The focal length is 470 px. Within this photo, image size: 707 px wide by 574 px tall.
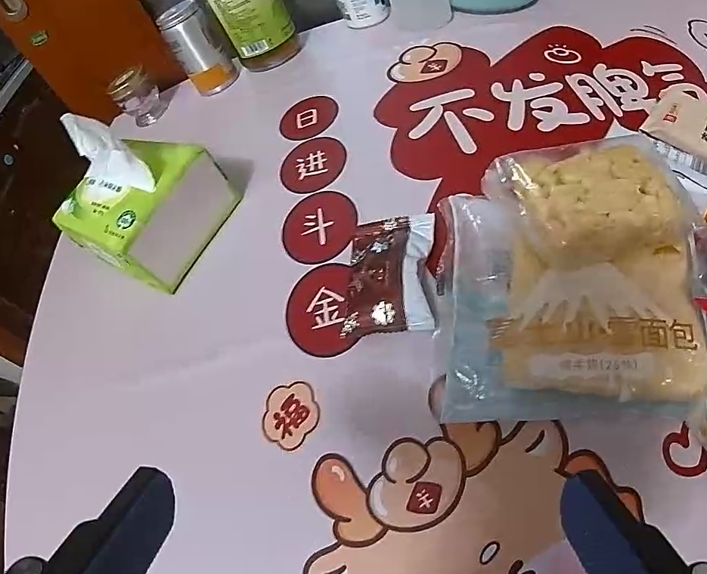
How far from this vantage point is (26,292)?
1068 millimetres

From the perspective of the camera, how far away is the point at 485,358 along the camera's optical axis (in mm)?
217

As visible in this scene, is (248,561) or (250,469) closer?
(248,561)

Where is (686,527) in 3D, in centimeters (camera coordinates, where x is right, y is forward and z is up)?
(16.0, 15.7, -10.9)

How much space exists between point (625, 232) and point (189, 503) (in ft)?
0.921

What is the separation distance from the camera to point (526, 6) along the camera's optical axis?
0.419 metres

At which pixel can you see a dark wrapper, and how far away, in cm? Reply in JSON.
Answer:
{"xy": [383, 284], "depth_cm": 26.0}

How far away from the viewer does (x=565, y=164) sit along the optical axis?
0.718 feet

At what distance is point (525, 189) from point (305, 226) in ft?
0.527

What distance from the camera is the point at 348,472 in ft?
0.739

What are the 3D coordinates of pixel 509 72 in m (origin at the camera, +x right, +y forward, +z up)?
(0.132, 0.358, 0.189)

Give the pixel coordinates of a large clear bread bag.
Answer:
(582, 284)

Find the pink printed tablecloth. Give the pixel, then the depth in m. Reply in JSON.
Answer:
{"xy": [212, 435], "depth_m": 0.260}

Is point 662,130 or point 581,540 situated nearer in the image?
point 581,540

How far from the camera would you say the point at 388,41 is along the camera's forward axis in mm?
437

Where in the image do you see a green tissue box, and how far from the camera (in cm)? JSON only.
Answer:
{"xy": [145, 215], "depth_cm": 29.1}

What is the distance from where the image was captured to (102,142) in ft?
0.886

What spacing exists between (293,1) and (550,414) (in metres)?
0.530

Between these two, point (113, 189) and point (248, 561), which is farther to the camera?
point (113, 189)

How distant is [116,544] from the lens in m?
0.073

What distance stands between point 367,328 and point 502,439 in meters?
0.096
